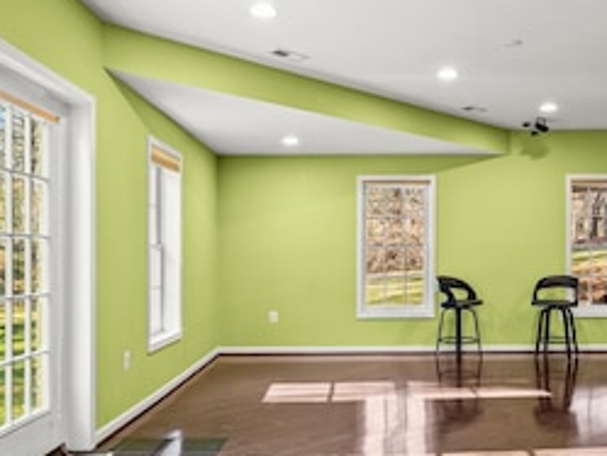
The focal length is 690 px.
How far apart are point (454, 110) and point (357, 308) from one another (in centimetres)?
250

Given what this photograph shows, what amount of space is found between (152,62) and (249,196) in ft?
11.2

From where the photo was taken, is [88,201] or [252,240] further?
[252,240]

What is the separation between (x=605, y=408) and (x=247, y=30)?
381 cm

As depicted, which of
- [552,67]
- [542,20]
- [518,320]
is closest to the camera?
[542,20]

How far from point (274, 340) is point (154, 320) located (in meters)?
2.25

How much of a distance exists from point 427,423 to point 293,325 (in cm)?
343

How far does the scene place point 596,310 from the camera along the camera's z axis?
7871 mm

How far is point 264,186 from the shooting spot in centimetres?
807

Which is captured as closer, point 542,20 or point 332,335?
point 542,20

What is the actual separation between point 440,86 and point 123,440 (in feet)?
12.8

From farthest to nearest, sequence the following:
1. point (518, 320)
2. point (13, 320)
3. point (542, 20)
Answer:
point (518, 320)
point (542, 20)
point (13, 320)

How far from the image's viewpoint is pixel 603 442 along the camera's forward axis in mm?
4139

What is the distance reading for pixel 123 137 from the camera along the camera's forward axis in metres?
4.81

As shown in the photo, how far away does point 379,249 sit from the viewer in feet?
26.5

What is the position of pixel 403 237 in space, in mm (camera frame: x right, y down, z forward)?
(1218, 128, 8109)

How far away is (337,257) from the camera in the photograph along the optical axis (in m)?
8.01

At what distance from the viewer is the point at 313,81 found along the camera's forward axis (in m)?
5.88

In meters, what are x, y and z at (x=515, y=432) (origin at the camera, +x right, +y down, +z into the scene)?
(1.42, 1.37, 4.43)

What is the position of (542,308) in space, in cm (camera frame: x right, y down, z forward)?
(268, 90, 743)

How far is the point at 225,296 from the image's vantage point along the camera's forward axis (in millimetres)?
8071

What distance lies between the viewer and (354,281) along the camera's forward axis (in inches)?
314

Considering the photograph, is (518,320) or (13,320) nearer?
(13,320)
